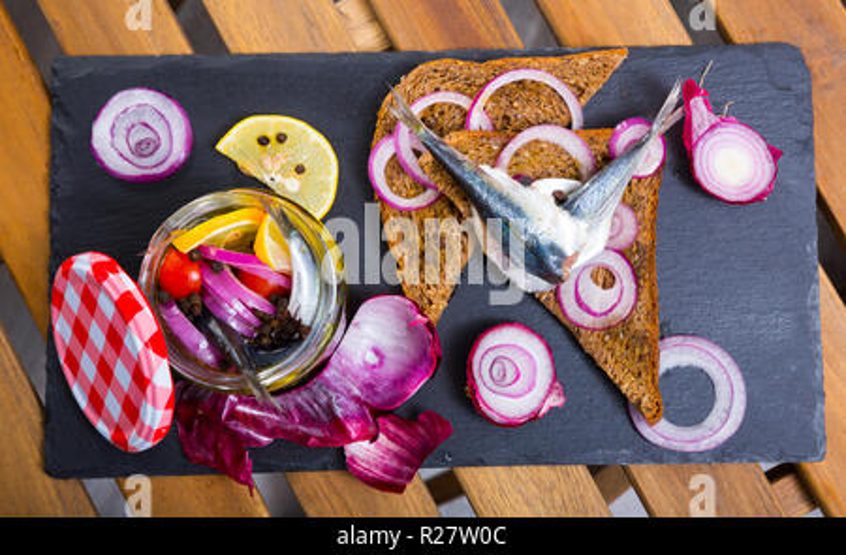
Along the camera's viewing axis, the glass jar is 37.8 cm out.
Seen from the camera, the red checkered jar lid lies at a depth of 38.2 cm.
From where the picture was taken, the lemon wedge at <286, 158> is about 41.8 cm away.
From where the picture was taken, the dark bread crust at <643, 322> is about 41.1 cm away.
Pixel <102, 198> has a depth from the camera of 42.2 cm.
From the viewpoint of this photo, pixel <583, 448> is 42.0 cm away.
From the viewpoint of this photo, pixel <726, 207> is 42.2 cm away.
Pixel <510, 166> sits 41.0 cm from the camera.
